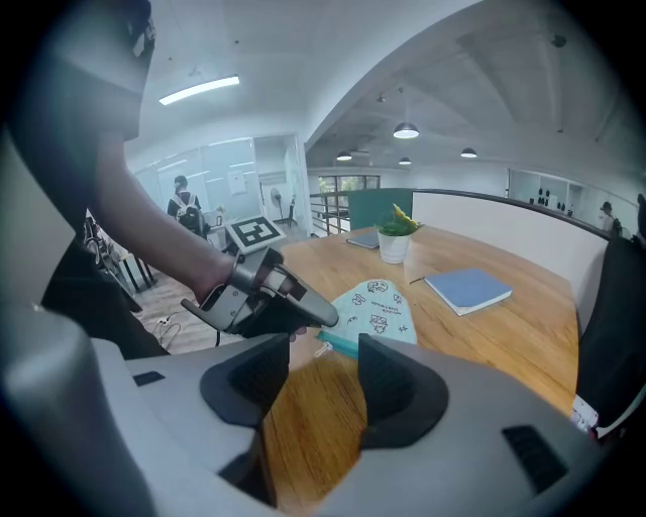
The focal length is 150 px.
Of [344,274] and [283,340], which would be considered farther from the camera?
[344,274]

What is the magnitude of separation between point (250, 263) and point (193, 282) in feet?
0.279

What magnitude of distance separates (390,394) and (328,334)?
0.135 meters

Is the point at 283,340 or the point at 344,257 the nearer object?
the point at 283,340

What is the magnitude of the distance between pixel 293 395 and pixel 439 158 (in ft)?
20.027

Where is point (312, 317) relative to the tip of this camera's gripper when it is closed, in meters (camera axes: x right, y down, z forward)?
(-0.008, 0.017, 0.071)

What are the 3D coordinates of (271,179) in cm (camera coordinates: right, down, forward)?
(-141.8, -212.1, 361.2)

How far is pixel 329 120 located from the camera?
1.871 m

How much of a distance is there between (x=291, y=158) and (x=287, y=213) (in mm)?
1487

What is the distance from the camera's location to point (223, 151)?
7.537 feet

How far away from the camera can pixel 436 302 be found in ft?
0.953

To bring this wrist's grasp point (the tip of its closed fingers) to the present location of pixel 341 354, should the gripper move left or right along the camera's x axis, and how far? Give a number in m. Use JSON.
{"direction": "right", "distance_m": 0.034}

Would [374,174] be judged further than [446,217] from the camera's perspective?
Yes

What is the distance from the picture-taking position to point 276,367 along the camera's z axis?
7.7 centimetres

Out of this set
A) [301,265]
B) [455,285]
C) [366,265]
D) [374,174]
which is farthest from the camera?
[374,174]

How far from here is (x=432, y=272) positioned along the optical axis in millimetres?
398

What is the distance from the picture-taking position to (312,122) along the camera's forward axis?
2227 millimetres

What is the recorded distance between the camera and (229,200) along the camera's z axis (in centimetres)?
266.1

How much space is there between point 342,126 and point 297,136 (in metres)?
1.671

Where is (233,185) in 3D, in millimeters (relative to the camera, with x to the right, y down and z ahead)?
(-1826, -1492, 2604)

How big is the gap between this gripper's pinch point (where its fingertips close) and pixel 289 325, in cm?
10.0

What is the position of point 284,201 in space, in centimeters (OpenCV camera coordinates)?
(-112.2, -160.6, 396.0)

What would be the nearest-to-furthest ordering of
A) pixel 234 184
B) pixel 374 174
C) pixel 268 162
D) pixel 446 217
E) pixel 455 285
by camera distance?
pixel 455 285 → pixel 446 217 → pixel 234 184 → pixel 268 162 → pixel 374 174

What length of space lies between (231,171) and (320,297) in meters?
3.467

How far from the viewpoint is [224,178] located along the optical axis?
8.178 feet

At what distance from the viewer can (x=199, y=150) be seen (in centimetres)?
209.9

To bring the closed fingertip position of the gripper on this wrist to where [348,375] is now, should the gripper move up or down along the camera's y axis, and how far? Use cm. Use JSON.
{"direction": "down", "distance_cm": 11.5}
